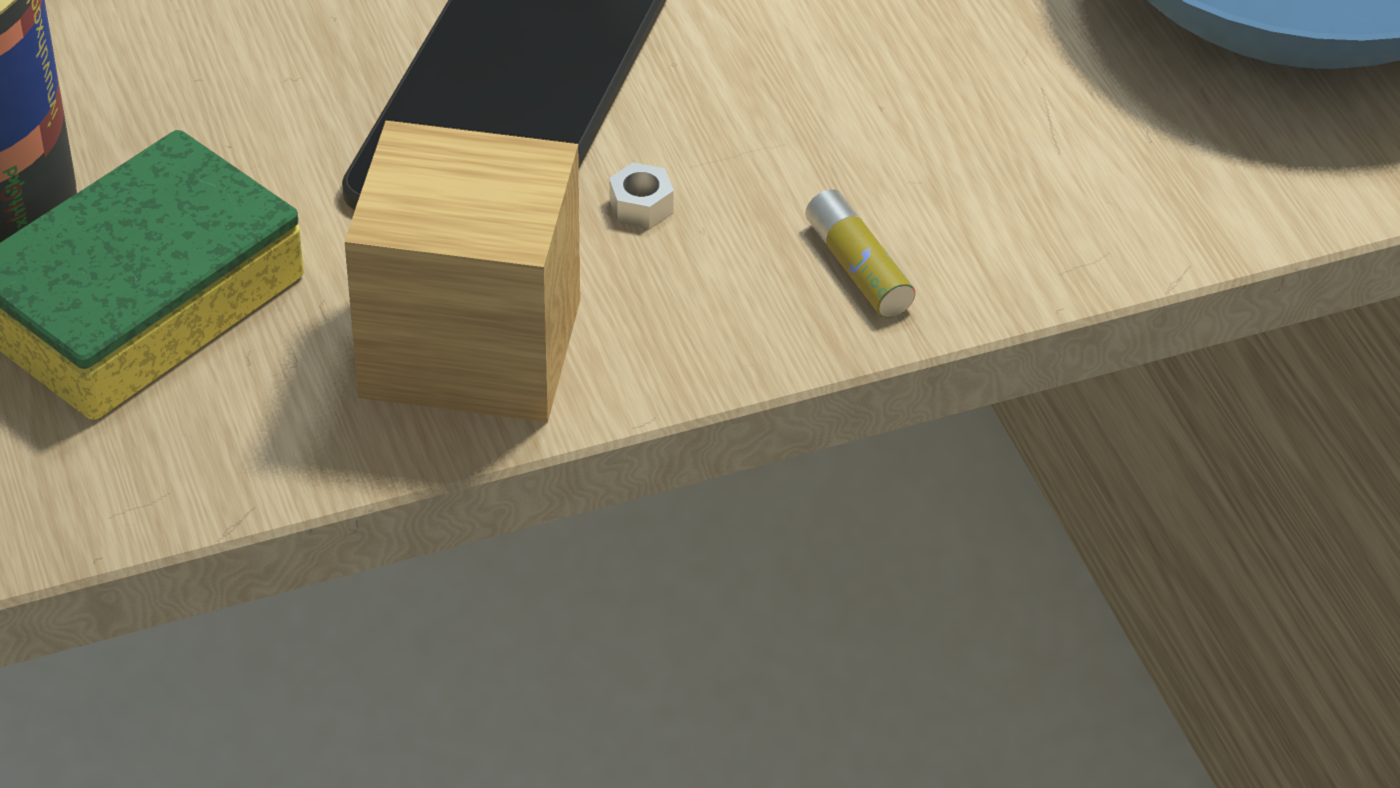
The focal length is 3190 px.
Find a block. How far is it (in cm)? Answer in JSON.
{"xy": [465, 270], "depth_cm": 95.5}
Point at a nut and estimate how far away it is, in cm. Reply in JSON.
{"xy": [641, 184], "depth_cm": 106.8}
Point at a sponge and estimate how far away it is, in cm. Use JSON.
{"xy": [142, 271], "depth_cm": 99.9}
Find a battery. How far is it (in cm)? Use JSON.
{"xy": [860, 253], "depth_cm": 103.4}
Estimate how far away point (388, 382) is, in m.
0.997
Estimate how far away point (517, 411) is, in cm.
99.7
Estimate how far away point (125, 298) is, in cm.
99.1
